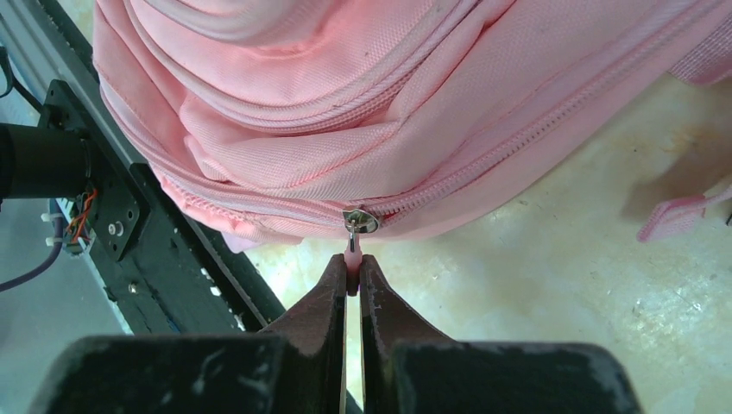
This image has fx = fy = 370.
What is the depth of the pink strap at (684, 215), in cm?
13.5
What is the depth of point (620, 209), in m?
0.150
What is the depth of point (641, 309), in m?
0.149
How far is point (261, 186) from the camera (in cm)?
12.4
